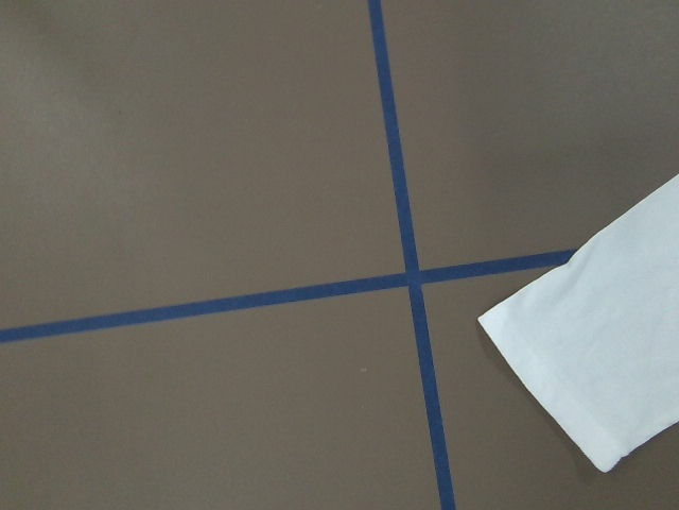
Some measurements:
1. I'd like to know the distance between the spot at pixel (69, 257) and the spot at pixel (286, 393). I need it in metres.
~0.194 m
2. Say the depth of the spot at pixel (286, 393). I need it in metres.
~0.355 m
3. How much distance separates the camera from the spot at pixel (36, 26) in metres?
~0.398 m
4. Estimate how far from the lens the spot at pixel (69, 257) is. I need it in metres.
~0.374 m
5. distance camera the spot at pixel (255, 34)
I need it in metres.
~0.390 m
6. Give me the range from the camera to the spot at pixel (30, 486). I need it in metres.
~0.354 m
